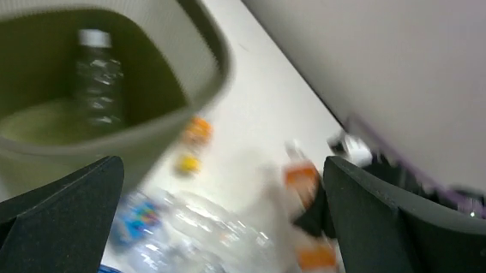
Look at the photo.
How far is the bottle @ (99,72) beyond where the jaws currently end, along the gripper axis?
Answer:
Approx. 26.7 cm.
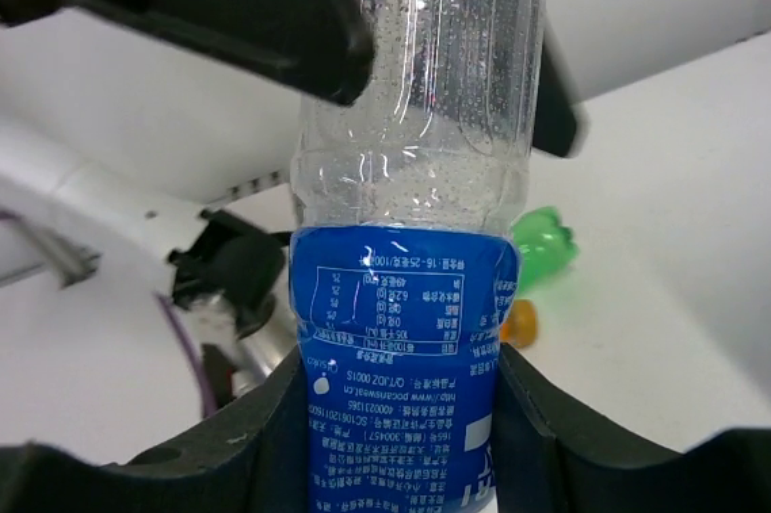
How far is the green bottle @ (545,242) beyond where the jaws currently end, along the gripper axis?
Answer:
Approx. 26.1 cm.
